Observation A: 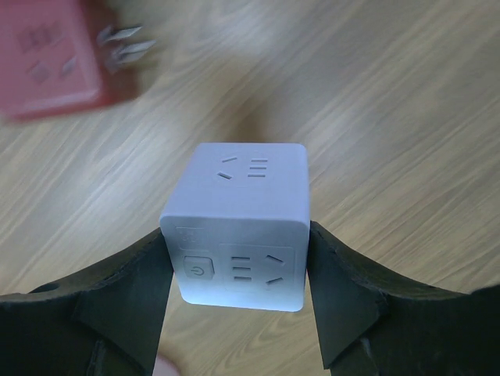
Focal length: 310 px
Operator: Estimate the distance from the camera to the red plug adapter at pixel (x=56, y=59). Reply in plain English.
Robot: 0.143 m or so.
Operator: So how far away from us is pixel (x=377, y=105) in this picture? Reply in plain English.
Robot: The depth is 0.219 m.
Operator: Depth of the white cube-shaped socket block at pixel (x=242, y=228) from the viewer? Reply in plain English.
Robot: Approximately 0.115 m.
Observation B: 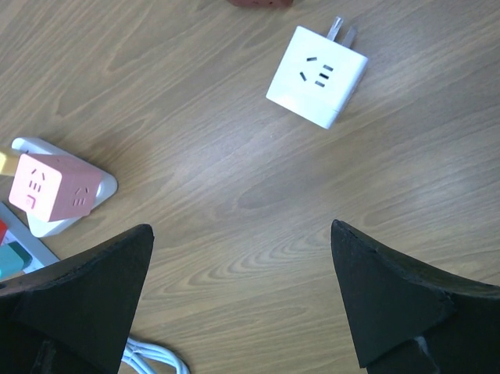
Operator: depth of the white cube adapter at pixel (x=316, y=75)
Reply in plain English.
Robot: It's roughly 0.233 m from the lens.
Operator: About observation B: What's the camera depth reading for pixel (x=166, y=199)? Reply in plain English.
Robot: The depth is 0.383 m.
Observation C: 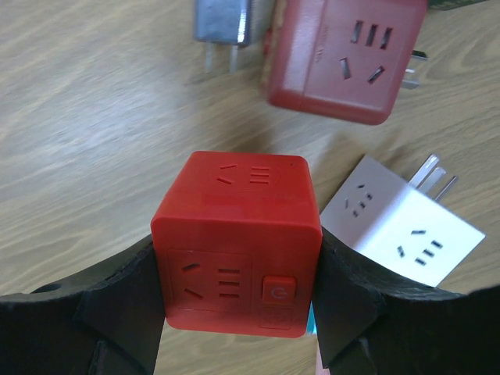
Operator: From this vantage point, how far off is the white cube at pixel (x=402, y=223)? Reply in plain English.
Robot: Roughly 0.159 m from the viewpoint.
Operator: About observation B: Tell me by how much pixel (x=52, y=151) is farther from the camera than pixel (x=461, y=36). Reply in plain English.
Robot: By about 0.152 m.
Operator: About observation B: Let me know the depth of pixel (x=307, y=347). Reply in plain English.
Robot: Pixel (x=307, y=347) sits about 0.373 m away.
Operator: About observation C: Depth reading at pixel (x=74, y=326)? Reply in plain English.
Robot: Close to 0.063 m.
